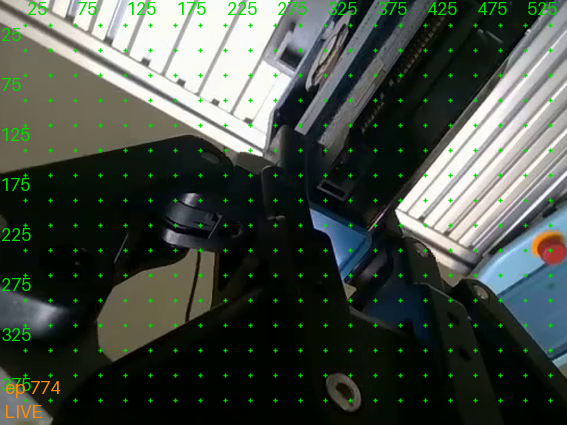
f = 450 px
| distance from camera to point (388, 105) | 12.6 cm |
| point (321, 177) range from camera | 13.6 cm |
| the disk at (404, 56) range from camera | 12.1 cm |
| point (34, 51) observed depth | 128.3 cm |
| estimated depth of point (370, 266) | 13.0 cm |
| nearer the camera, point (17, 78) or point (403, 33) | Point (403, 33) |
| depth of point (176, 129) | 137.2 cm |
